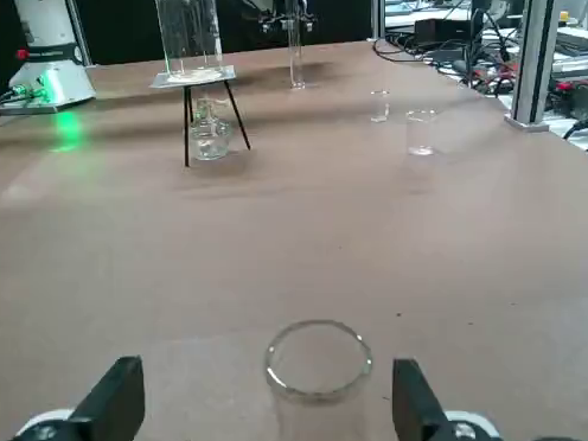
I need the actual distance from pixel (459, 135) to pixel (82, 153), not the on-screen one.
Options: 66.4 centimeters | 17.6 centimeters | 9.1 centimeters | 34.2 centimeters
66.4 centimeters
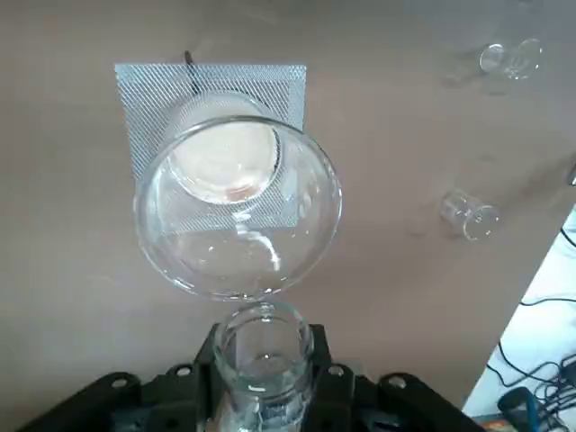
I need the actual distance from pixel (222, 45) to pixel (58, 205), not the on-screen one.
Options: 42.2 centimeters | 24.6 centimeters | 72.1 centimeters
24.6 centimeters
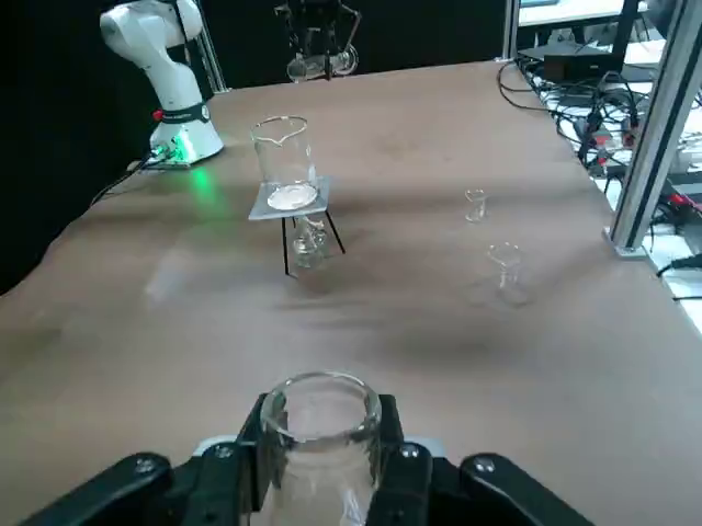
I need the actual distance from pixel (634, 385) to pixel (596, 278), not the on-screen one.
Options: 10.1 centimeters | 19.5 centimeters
19.5 centimeters
